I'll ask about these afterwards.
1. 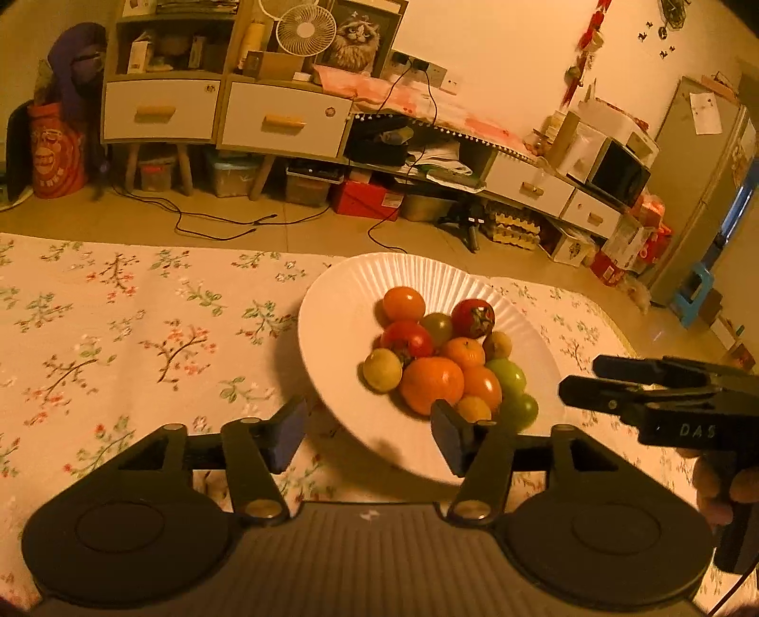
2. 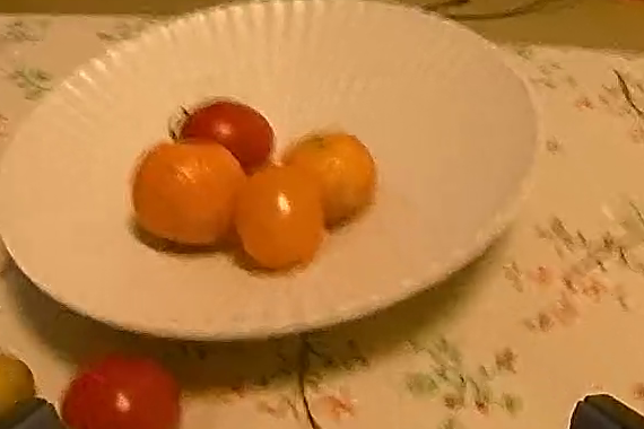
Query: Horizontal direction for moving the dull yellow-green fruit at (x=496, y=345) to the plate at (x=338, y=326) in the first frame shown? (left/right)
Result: Left
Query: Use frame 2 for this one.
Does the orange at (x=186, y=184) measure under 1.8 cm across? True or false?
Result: False
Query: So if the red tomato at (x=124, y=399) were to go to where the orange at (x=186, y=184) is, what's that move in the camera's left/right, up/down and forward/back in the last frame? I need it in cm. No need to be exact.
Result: Right by 1 cm; up by 7 cm; forward by 6 cm
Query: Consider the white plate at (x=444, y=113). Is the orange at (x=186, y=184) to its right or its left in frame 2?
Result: Left
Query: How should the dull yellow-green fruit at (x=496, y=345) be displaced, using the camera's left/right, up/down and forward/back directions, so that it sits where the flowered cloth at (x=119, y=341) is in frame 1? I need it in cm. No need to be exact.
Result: Left by 28 cm; up by 0 cm; back by 6 cm
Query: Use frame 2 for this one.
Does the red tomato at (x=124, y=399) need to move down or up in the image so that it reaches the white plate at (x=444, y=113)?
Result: Up
